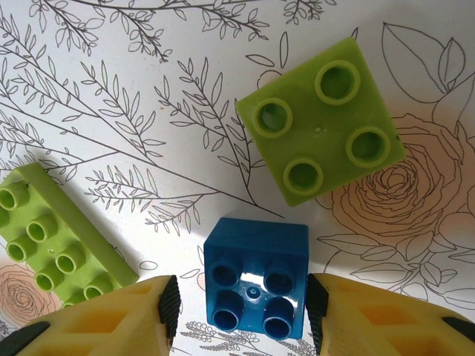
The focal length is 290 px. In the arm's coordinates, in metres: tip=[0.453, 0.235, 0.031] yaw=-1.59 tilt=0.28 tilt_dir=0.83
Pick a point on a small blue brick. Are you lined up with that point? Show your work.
Small blue brick: pixel (256, 259)
Going straight down, the gripper lands at: (243, 288)
Error right in the image ≈ 0.005 m
Error up in the image ≈ 0.013 m
Image right, in the arm's axes = (cos(yaw), sin(yaw)) = (cos(-1.59), sin(-1.59)) = (-0.019, -1.000)
Image up, in the arm's axes = (-sin(yaw), cos(yaw)) = (1.000, -0.019)
Move = error right × image right + error up × image up = 0.005 × (-0.019, -1.000) + 0.013 × (1.000, -0.019) = (0.013, -0.005) m
Target = tip + move = (0.453, 0.235) + (0.013, -0.005) = (0.466, 0.230) m
Length of the move = √(0.013² + (-0.005)²) = 0.014 m
Lined up (within 0.02 m)? 0.014 < 0.02, so yes
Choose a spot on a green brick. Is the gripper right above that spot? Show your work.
Green brick: pixel (319, 122)
Going straight down, the gripper lands at: (243, 288)
Error right in the image ≈ 0.020 m
Error up in the image ≈ 0.053 m
Image right, in the arm's axes = (cos(yaw), sin(yaw)) = (cos(-1.59), sin(-1.59)) = (-0.019, -1.000)
Image up, in the arm's axes = (-sin(yaw), cos(yaw)) = (1.000, -0.019)
Move = error right × image right + error up × image up = 0.020 × (-0.019, -1.000) + 0.053 × (1.000, -0.019) = (0.053, -0.021) m
Target = tip + move = (0.453, 0.235) + (0.053, -0.021) = (0.506, 0.214) m
Length of the move = √(0.053² + (-0.021)²) = 0.057 m
Lined up (within 0.02 m)? 0.057 ≥ 0.02, so no
